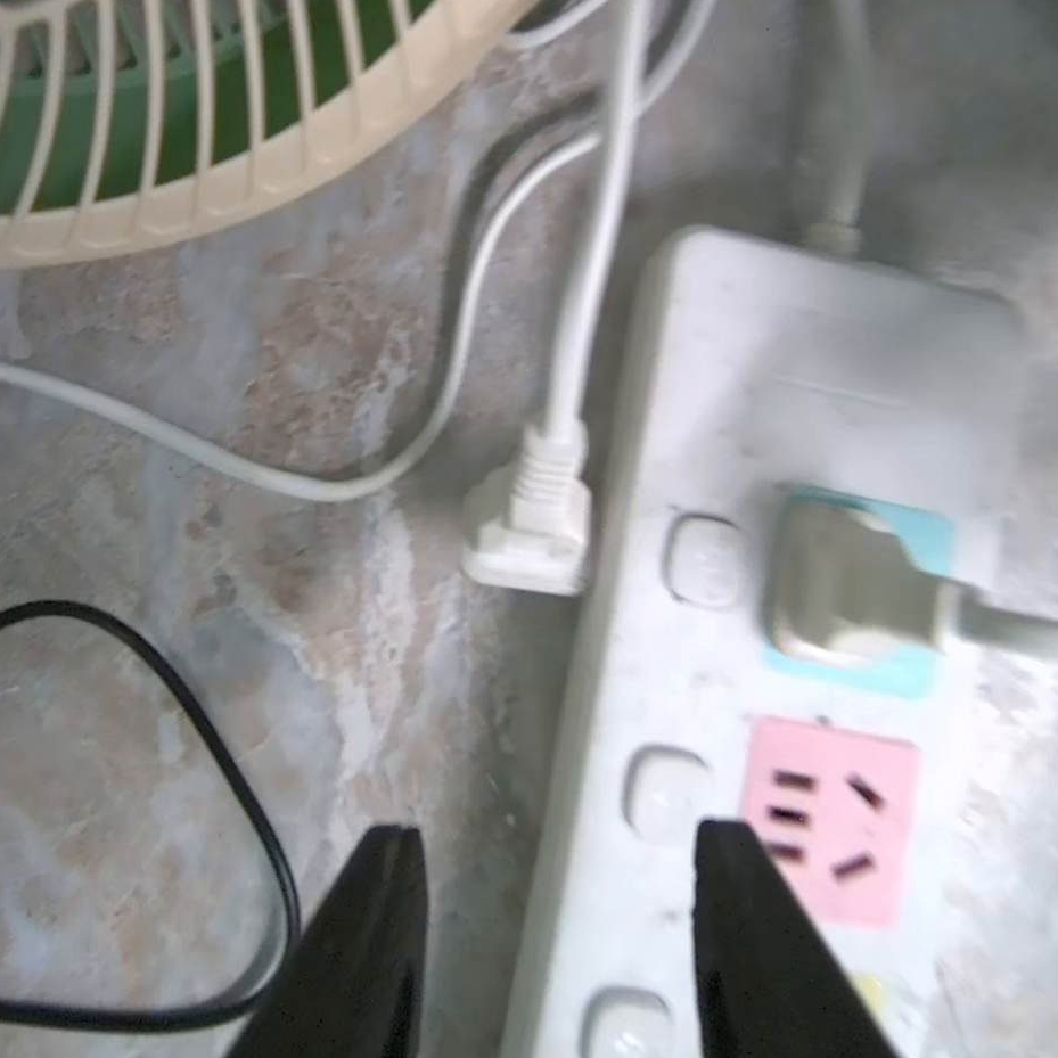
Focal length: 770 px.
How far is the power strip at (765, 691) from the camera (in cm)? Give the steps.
True size ≈ 7.6 cm
Edge pixels: (572, 657), (964, 726)
Size in pixels = √((964 − 572)² + (726 − 657)²) = 398 px
Distance = focal length × true size / size in pixels = 770 × 7.6 / 398 = 14.7 cm
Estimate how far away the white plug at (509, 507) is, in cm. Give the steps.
True size ≈ 2.6 cm
Edge pixels: (465, 505), (590, 511)
Size in pixels = √((590 − 465)² + (511 − 505)²) = 125 px
Distance = focal length × true size / size in pixels = 770 × 2.6 / 125 = 16.0 cm
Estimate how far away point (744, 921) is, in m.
0.074
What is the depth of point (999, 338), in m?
0.149
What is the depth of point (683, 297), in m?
0.145
